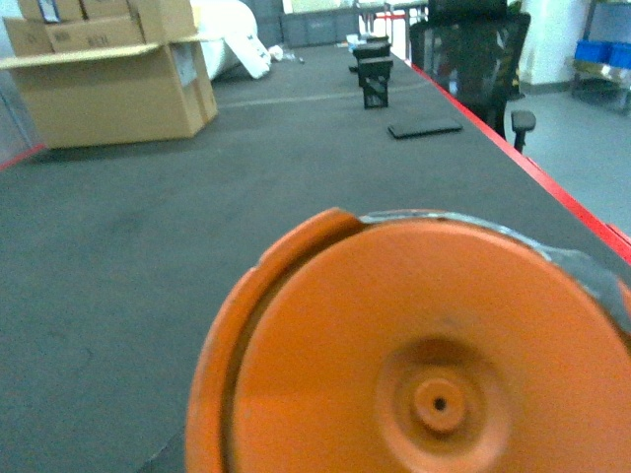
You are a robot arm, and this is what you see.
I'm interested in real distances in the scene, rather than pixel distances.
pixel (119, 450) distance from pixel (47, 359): 17.6 cm.
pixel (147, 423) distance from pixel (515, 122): 159.3 cm.
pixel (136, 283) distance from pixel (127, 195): 35.0 cm.
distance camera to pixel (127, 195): 83.1 cm.
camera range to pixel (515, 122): 151.4 cm.
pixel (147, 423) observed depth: 36.8 cm.
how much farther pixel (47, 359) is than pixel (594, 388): 38.2 cm.
